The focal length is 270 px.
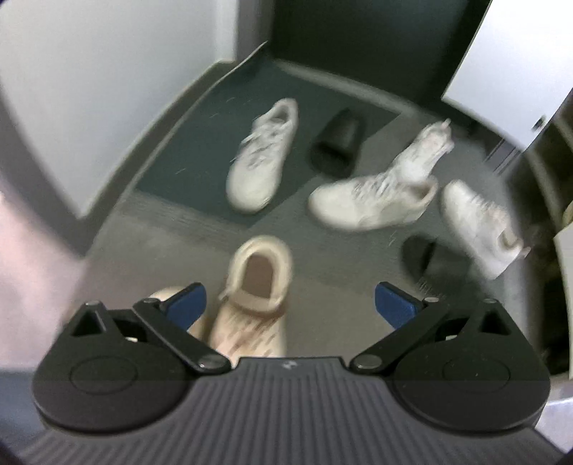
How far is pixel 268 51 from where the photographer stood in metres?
0.76

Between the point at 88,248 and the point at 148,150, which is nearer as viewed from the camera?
the point at 88,248

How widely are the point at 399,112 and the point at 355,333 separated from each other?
0.61 metres

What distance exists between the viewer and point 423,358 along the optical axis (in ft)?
0.17

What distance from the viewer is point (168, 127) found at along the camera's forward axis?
0.57 meters

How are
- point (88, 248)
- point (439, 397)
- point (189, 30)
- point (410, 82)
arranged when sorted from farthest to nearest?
point (410, 82)
point (189, 30)
point (88, 248)
point (439, 397)

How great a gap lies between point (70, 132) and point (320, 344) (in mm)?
537

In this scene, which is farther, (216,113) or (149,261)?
(216,113)

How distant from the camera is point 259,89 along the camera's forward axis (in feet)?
2.32

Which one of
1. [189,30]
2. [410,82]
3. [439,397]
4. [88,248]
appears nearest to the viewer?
[439,397]

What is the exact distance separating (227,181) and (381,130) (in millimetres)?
412

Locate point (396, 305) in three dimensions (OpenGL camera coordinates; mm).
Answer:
(46, -36, -106)

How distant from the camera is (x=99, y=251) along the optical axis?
424 mm

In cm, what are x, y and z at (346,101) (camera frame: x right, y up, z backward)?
(15.9, 34.7, -69.2)

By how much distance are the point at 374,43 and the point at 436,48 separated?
23.2cm

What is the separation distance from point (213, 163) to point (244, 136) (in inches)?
4.12

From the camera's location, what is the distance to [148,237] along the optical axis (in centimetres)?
48.4

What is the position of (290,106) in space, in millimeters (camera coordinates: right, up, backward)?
(0, 248, -531)

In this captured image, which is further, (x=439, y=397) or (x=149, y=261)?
(x=149, y=261)

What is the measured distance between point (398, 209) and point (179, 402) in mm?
469

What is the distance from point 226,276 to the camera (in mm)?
454

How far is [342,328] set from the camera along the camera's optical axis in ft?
1.36

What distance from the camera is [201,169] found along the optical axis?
0.56m
